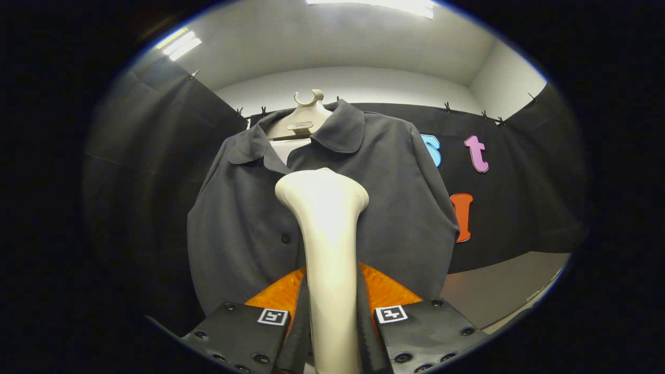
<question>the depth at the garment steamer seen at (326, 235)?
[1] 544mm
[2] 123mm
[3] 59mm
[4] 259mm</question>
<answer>2</answer>
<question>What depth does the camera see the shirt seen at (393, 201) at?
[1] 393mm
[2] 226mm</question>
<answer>2</answer>
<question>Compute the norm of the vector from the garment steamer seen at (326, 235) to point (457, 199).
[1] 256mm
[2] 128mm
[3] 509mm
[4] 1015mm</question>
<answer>4</answer>
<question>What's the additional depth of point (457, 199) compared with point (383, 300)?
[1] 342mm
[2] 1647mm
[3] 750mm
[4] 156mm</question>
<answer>3</answer>
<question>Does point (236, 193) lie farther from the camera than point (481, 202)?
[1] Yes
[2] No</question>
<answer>2</answer>
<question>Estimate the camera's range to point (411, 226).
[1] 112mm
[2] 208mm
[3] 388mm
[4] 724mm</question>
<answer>2</answer>
